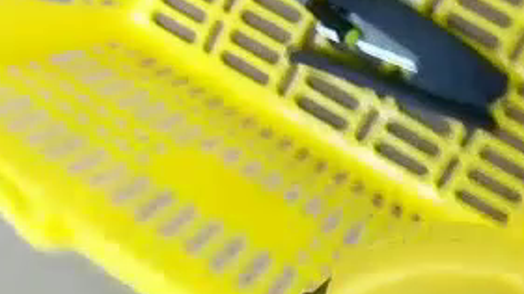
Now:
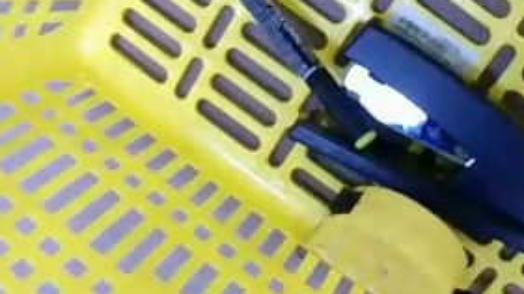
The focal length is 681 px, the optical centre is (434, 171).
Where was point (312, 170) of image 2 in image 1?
[310, 94]
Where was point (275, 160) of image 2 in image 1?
[281, 90]
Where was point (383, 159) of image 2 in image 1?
[358, 74]
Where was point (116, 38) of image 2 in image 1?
[157, 15]
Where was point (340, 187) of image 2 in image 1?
[331, 106]
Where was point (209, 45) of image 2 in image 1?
[227, 10]
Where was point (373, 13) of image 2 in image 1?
out of view
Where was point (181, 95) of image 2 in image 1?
[208, 50]
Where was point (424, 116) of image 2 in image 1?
[385, 32]
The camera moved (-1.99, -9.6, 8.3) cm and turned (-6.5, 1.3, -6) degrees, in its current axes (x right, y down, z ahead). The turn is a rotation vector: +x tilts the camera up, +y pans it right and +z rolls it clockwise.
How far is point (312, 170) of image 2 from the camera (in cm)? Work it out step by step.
In image 1: (310, 94)
Lens distortion: small
Corrected for the turn = (310, 94) rotated by (6.5, -1.3, 6) degrees = (304, 0)
Disparity in y = 0 - 170 = -170 px
Pixels from centre = 0 - 171 = -171 px
Depth = (focal length * move down - pixels from centre * move ahead) / disparity = (681 * (-9.6) - (-171) * 8.3) / (-170) = (-6537.6 - (-1419.3)) / (-170) = -5118.3 / (-170) = 30.1 cm
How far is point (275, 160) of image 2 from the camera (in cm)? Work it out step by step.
In image 1: (281, 90)
Lens distortion: small
Corrected for the turn = (281, 90) rotated by (6.5, -1.3, 6) degrees = (275, -7)
Disparity in y = -7 - 160 = -167 px
Pixels from centre = -7 - 171 = -178 px
Depth = (focal length * move down - pixels from centre * move ahead) / disparity = (681 * (-9.6) - (-178) * 8.3) / (-167) = (-6537.6 - (-1477.4)) / (-167) = -5060.2 / (-167) = 30.3 cm
